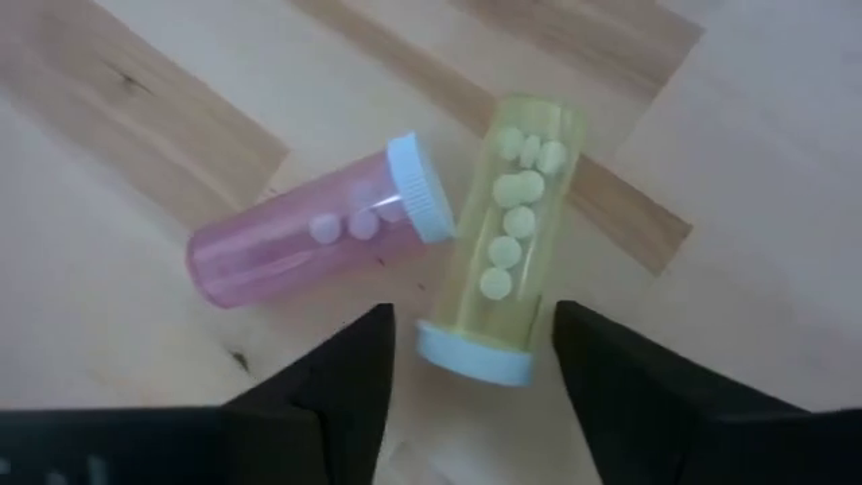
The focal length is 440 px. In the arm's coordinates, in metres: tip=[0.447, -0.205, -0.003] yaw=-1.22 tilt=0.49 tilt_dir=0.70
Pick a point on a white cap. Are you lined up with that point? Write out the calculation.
White cap: at (499, 365)
Going straight down, the gripper lands at: (475, 322)
Offset right in the picture ~ 0.007 m
Offset up in the picture ~ -0.007 m
Picture right, in the arm's axes = (cos(yaw), sin(yaw)) = (cos(-1.22), sin(-1.22)) = (0.344, -0.939)
Picture up, in the arm's axes = (-sin(yaw), cos(yaw)) = (0.939, 0.344)
Move = offset right * picture right + offset up * picture up = 0.007 * (0.344, -0.939) + (-0.007) * (0.939, 0.344) = (-0.004, -0.009) m
Goal = tip + move = (0.447, -0.205) + (-0.004, -0.009) = (0.443, -0.214) m
Distance to move = sqrt((-0.004)**2 + (-0.009)**2) = 0.010 m
Lined up (within 0.02 m)? 0.010 < 0.02, so yes
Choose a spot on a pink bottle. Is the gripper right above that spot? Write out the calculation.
Pink bottle: at (237, 255)
Going straight down, the gripper lands at: (475, 322)
Offset right in the picture ~ -0.059 m
Offset up in the picture ~ 0.017 m
Picture right, in the arm's axes = (cos(yaw), sin(yaw)) = (cos(-1.22), sin(-1.22)) = (0.344, -0.939)
Picture up, in the arm's axes = (-sin(yaw), cos(yaw)) = (0.939, 0.344)
Move = offset right * picture right + offset up * picture up = -0.059 * (0.344, -0.939) + 0.017 * (0.939, 0.344) = (-0.004, 0.061) m
Goal = tip + move = (0.447, -0.205) + (-0.004, 0.061) = (0.443, -0.144) m
Distance to move = sqrt((-0.004)**2 + 0.061**2) = 0.061 m
Lined up (within 0.02 m)? 0.061 >= 0.02, so no
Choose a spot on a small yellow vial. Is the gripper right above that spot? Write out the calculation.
Small yellow vial: at (548, 125)
Going straight down, the gripper lands at: (475, 322)
Offset right in the picture ~ 0.019 m
Offset up in the picture ~ 0.047 m
Picture right, in the arm's axes = (cos(yaw), sin(yaw)) = (cos(-1.22), sin(-1.22)) = (0.344, -0.939)
Picture up, in the arm's axes = (-sin(yaw), cos(yaw)) = (0.939, 0.344)
Move = offset right * picture right + offset up * picture up = 0.019 * (0.344, -0.939) + 0.047 * (0.939, 0.344) = (0.051, -0.002) m
Goal = tip + move = (0.447, -0.205) + (0.051, -0.002) = (0.498, -0.207) m
Distance to move = sqrt(0.051**2 + (-0.002)**2) = 0.051 m
Lined up (within 0.02 m)? 0.051 >= 0.02, so no
